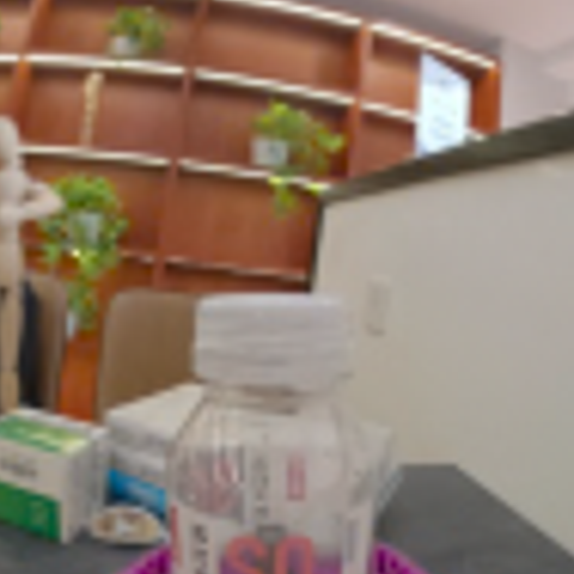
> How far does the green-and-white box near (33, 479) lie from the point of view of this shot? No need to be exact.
33 cm, roughly.
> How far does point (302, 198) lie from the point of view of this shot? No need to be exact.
251 cm or so.
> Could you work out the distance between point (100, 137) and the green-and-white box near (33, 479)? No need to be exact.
Just about 225 cm.
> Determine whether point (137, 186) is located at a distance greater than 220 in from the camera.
no
